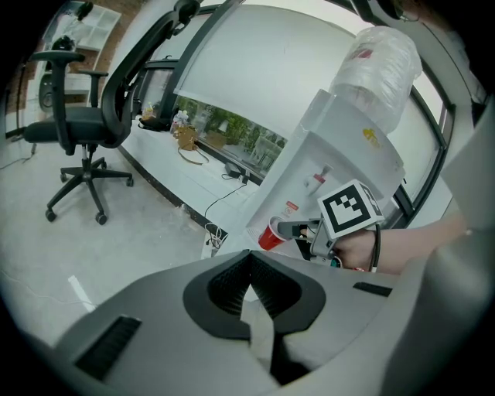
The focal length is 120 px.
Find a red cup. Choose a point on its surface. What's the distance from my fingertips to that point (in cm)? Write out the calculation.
Where the fingertips would meet: at (256, 250), depth ≈ 11.0 cm
Red cup: at (271, 238), depth ≈ 27.4 cm
Ahead = object depth - fingertip depth = 27.4 - 11.0 = 16.4 cm
Right of the fingertips ≈ 4.7 cm
Down from the fingertips ≈ 5.0 cm
Distance = √(ahead² + right² + down²) = √(16.4² + 4.7² + 5.0²) = 17.8 cm
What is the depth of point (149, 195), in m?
0.74
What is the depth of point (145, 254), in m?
0.46
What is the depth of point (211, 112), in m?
0.87
